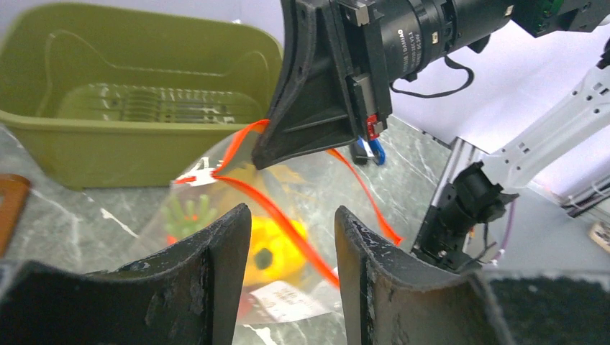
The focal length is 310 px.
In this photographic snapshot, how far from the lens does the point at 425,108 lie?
31.25 inches

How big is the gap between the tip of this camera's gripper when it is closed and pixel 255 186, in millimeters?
92

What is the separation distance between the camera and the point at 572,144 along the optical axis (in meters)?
0.39

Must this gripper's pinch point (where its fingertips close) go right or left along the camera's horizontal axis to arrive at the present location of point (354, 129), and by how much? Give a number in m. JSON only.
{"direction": "right", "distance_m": 0.041}

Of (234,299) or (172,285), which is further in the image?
(234,299)

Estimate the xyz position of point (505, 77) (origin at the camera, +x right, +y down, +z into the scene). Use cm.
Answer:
(42.9, -20.7, 65.5)

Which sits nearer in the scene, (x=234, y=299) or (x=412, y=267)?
(x=412, y=267)

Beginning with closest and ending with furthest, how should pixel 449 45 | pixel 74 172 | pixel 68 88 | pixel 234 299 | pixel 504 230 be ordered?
pixel 234 299
pixel 449 45
pixel 74 172
pixel 68 88
pixel 504 230

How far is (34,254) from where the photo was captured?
0.40 meters

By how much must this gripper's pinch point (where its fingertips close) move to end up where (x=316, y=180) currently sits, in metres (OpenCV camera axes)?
(0.030, -0.005, 0.441)

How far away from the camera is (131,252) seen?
1.399 ft

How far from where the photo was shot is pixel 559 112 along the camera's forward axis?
1.293 feet

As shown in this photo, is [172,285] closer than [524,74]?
Yes

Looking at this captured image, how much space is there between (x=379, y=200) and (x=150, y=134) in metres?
0.41

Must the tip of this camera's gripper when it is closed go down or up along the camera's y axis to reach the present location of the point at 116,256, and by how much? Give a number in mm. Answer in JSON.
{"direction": "down", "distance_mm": 95}

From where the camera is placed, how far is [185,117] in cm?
58.7

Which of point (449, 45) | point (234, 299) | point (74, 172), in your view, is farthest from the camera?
point (74, 172)

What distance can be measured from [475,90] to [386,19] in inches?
24.82

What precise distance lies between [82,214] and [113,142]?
14.9 cm

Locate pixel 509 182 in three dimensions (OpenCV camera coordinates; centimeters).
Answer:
(30.1, 1.2, 45.1)

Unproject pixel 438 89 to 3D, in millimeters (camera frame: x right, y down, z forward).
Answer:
(324, -206, 747)

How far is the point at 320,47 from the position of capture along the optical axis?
0.606 ft

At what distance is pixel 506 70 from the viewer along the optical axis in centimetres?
64.8

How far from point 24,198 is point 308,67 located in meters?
0.46

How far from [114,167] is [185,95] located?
0.25 m

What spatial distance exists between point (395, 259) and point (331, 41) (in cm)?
13.5

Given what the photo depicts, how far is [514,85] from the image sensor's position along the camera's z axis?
65.7 cm
